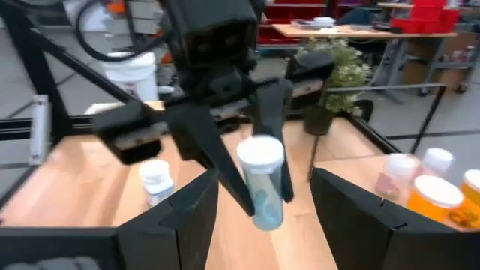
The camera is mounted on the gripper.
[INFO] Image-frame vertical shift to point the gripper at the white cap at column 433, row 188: Down
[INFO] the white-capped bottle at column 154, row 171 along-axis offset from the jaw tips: 21.0 centimetres
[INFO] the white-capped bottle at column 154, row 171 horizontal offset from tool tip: Left 13.5 centimetres
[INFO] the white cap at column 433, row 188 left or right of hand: Right
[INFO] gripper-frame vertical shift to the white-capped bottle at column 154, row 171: Down 11.3 centimetres
